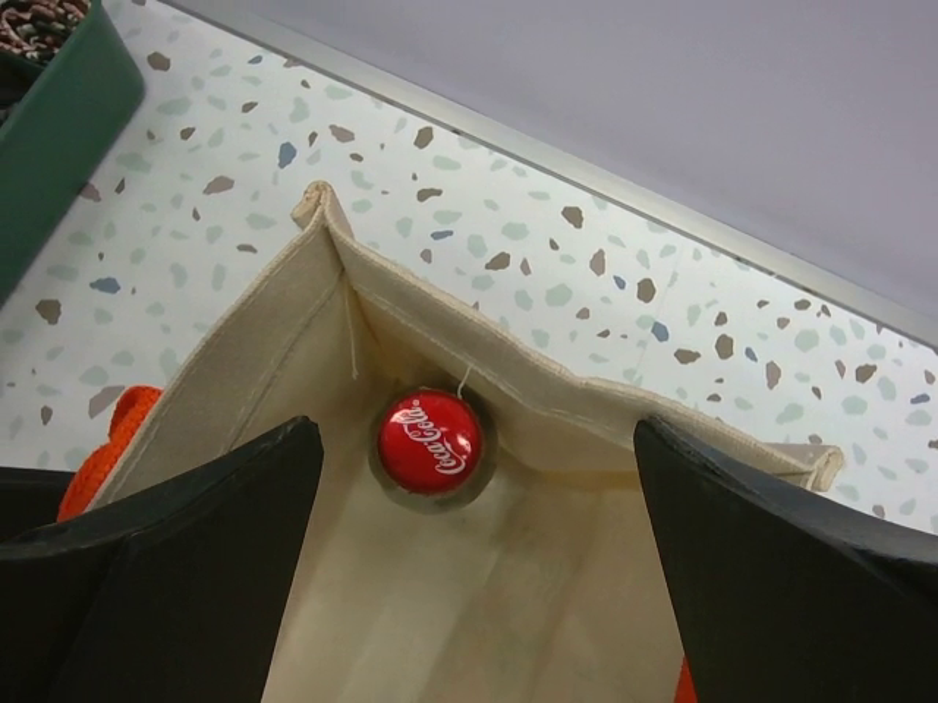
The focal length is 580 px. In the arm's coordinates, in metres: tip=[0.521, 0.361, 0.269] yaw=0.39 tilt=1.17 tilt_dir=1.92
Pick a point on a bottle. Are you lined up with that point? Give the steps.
Bottle: pixel (434, 447)
Where the gripper would land if lowered straight down: (475, 429)
Offset right in the image ~ -0.010 m
Offset up in the image ~ -0.004 m
Image right, in the arm's axes = (cos(yaw), sin(yaw)) = (cos(0.39), sin(0.39)) = (0.925, 0.380)
Image up, in the arm's axes = (-sin(yaw), cos(yaw)) = (-0.380, 0.925)
Move = offset right * image right + offset up * image up = -0.010 * (0.925, 0.380) + (-0.004) * (-0.380, 0.925) = (-0.008, -0.007) m
Goal = tip + move = (0.521, 0.361) + (-0.008, -0.007) = (0.513, 0.354) m
Distance to move = sqrt((-0.008)**2 + (-0.007)**2) = 0.011 m
Lined up (within 0.02 m)? 0.011 < 0.02, so yes
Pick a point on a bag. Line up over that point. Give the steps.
Bag: pixel (525, 593)
Where the gripper would land if lowered straight down: (475, 429)
Offset right in the image ~ 0.040 m
Offset up in the image ~ -0.055 m
Image right, in the arm's axes = (cos(yaw), sin(yaw)) = (cos(0.39), sin(0.39)) = (0.925, 0.380)
Image up, in the arm's axes = (-sin(yaw), cos(yaw)) = (-0.380, 0.925)
Move = offset right * image right + offset up * image up = 0.040 * (0.925, 0.380) + (-0.055) * (-0.380, 0.925) = (0.058, -0.036) m
Goal = tip + move = (0.521, 0.361) + (0.058, -0.036) = (0.579, 0.325) m
Distance to move = sqrt(0.058**2 + (-0.036)**2) = 0.068 m
Lined up before moving (within 0.02 m)? 0.068 >= 0.02, so no
